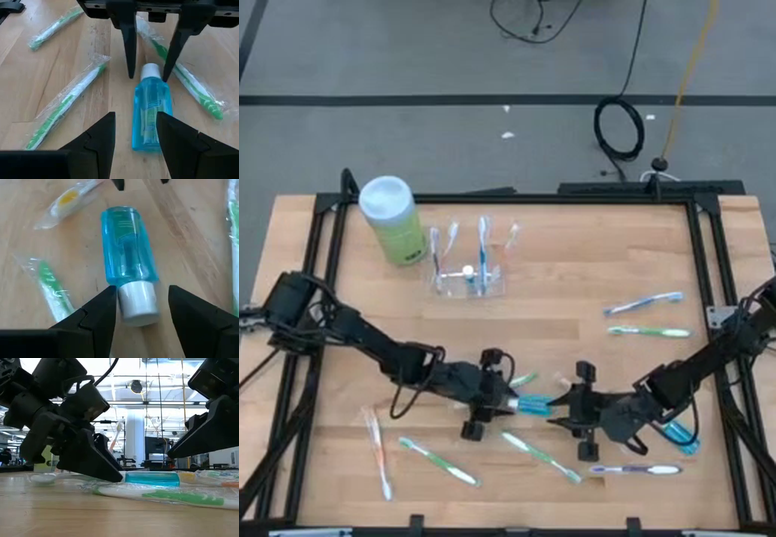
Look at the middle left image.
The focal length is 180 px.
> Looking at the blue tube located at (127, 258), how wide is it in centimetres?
3 centimeters
